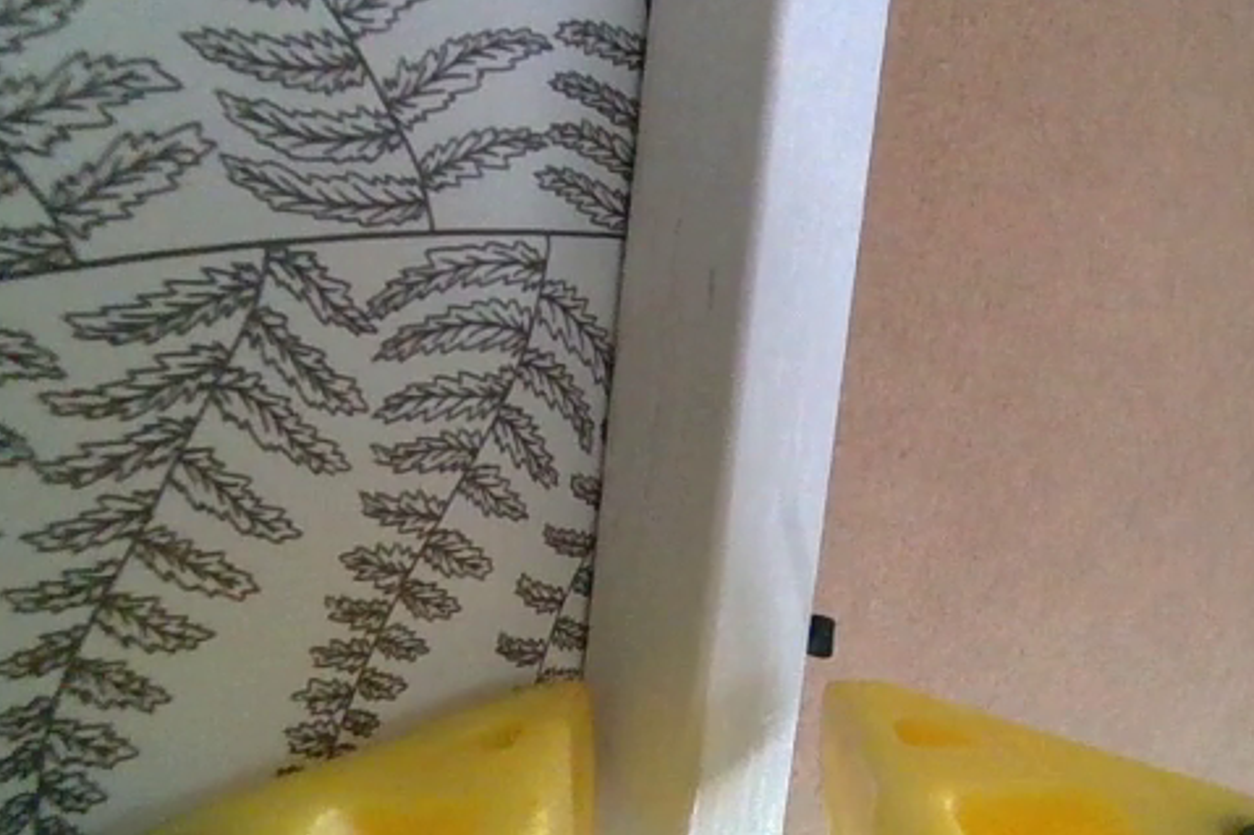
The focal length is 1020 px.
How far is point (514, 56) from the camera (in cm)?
8.1
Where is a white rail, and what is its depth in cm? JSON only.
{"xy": [742, 249], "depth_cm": 8.6}
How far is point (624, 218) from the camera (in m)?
0.09
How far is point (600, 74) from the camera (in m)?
0.09
